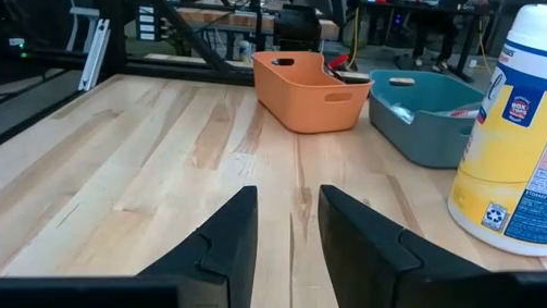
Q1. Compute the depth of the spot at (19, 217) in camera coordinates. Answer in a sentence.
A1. The range from the camera to the spot at (19, 217) is 12.3 inches.

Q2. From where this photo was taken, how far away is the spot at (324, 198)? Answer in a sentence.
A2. From where the picture was taken, the spot at (324, 198) is about 3.9 inches away.

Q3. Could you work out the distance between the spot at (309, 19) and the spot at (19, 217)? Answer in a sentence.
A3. The spot at (19, 217) lies at a distance from the spot at (309, 19) of about 21.4 inches.

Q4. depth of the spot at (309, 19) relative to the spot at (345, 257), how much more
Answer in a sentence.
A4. The depth offset of the spot at (309, 19) relative to the spot at (345, 257) is 22.1 inches.

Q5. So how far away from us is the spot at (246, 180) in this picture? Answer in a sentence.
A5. The depth of the spot at (246, 180) is 16.0 inches.

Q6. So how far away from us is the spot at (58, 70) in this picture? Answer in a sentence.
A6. The spot at (58, 70) has a depth from the camera of 28.0 inches.

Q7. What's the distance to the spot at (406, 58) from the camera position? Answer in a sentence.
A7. The depth of the spot at (406, 58) is 153.4 inches.

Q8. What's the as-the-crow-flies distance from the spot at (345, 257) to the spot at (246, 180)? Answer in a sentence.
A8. distance from the spot at (345, 257) to the spot at (246, 180) is roughly 12.8 inches

